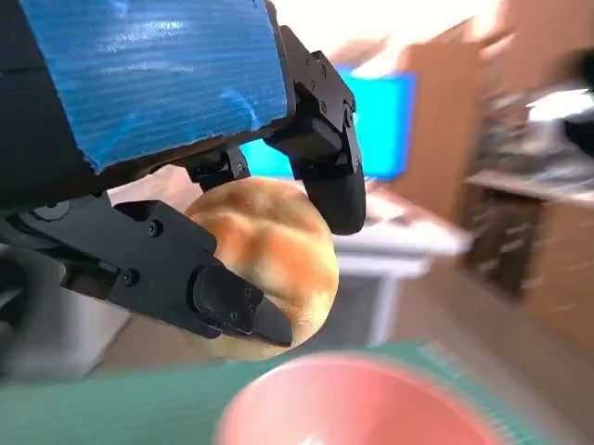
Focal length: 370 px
**The spot at (308, 389) is how far from the camera?**
about 32.7 centimeters

**the spot at (157, 414) further than 74 centimeters from cam**
no

**need distance the spot at (196, 414) to the spot at (157, 414)**
about 3.9 centimeters

**How far do you reckon the spot at (167, 420) is from the spot at (202, 393)?**
about 5.2 centimeters

**Tell me the distance from the viewpoint to the spot at (202, 393).**
about 41.0 centimeters

**Between the spot at (267, 402) and the spot at (196, 414), how much farther out is the latter?**
about 7.5 centimeters

